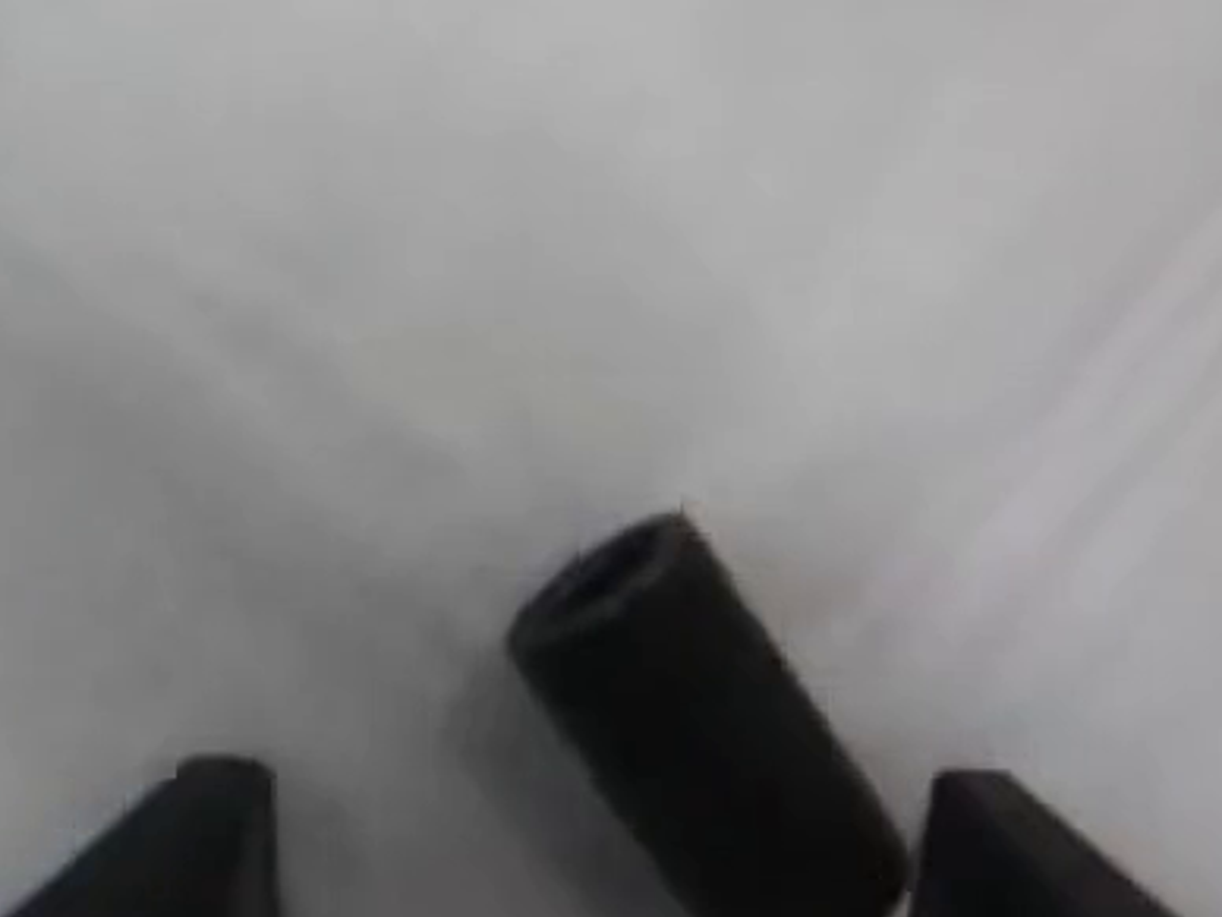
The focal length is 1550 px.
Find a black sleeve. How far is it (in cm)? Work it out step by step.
Location: (703, 751)
Opposite edges: (621, 818), (804, 694)
Span in the image = sqrt((804 - 621)^2 + (818 - 694)^2) = 221 px
Actual span: about 1.6 cm
Depth = focal length * actual span / span in the image = 1550 * 1.6 / 221 = 11.2 cm
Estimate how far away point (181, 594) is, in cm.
11.4
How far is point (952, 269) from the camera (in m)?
0.130
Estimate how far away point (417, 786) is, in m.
0.119
